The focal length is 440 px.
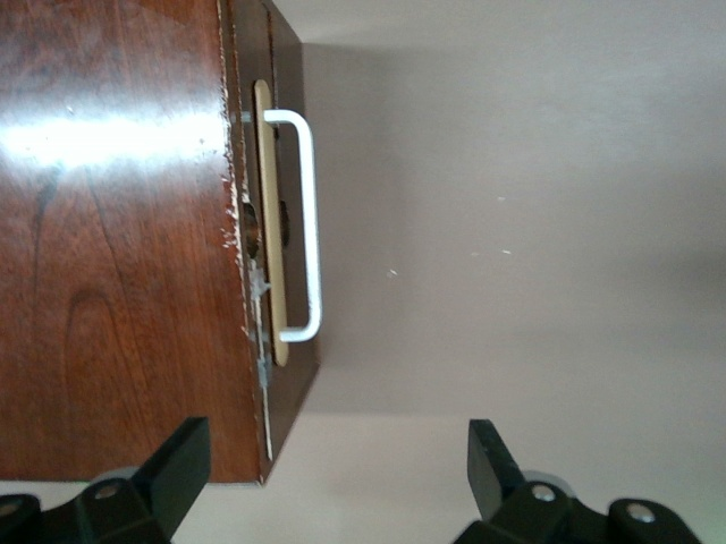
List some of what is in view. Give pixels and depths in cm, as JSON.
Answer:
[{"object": "bare tabletop", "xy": [533, 226], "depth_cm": 44.8}, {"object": "dark wooden box", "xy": [120, 237], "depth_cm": 26.9}]

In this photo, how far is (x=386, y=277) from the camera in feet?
1.55

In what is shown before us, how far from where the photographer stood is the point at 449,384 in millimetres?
490

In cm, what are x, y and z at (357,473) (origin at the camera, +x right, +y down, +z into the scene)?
(-1.0, 23.4, 52.2)

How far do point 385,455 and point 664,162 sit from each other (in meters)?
0.43

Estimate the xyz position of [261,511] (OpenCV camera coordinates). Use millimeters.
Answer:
(-131, 293, 545)

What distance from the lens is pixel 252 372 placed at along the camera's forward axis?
28.0 centimetres

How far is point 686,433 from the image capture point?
1.551 feet

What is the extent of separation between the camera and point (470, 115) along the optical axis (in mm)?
434

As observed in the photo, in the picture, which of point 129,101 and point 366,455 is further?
point 366,455

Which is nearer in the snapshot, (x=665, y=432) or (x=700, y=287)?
(x=700, y=287)

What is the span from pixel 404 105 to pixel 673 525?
412mm

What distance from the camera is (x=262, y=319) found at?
29.9 cm

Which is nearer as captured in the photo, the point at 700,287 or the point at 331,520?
the point at 700,287

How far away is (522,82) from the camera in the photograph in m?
0.42

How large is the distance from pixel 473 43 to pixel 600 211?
8.17 inches

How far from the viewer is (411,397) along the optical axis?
49.8cm

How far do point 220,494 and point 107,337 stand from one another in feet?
1.16
